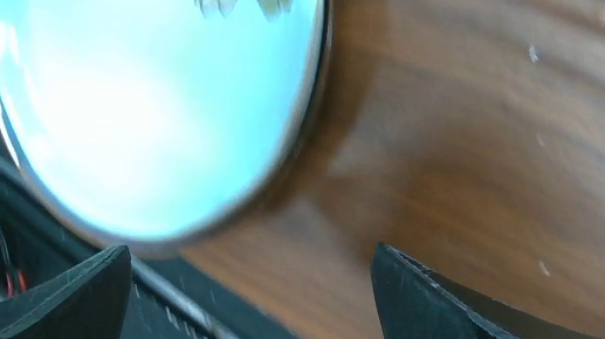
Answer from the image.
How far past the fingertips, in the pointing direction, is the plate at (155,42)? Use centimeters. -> 11.2 centimeters
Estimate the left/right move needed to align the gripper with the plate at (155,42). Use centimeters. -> left: 4.5 centimeters
